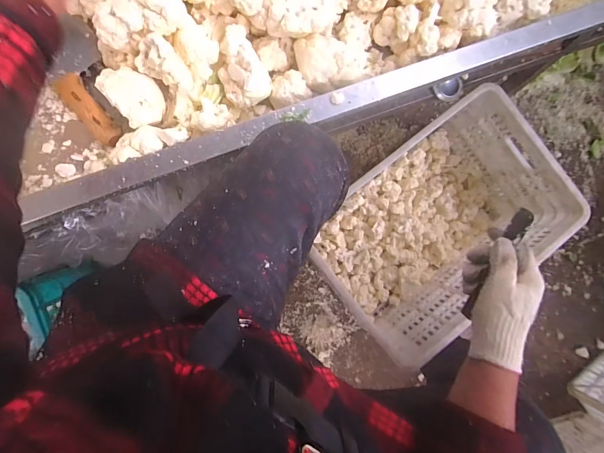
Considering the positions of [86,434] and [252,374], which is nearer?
[86,434]

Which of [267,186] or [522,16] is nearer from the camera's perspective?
[267,186]

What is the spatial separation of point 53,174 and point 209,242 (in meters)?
0.273

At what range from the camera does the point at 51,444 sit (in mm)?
123

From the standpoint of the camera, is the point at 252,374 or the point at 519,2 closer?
the point at 252,374

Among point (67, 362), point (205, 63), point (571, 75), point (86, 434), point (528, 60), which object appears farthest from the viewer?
point (571, 75)

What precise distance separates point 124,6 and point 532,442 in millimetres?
708

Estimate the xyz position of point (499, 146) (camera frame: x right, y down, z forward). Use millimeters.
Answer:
(462, -187, 762)

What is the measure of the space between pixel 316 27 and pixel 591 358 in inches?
48.37

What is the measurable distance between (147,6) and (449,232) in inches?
31.17

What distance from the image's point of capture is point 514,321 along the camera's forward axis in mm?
1131

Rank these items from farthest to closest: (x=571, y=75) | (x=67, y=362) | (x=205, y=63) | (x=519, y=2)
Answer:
1. (x=571, y=75)
2. (x=519, y=2)
3. (x=205, y=63)
4. (x=67, y=362)

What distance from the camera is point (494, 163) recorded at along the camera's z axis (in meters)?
0.807

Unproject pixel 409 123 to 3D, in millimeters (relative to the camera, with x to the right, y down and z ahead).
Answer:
(307, -296, 926)

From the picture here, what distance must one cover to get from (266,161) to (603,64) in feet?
4.045

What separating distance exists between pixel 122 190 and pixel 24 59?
0.546ft

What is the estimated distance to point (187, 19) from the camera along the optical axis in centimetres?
42.2

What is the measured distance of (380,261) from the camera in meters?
0.829

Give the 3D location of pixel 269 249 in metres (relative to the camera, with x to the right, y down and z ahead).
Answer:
(-0.038, 0.026, 0.387)

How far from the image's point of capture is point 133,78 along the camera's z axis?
41.0 centimetres

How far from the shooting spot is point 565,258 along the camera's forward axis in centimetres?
99.4

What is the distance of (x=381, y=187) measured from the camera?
2.653 feet

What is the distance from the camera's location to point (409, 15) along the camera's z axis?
443 millimetres
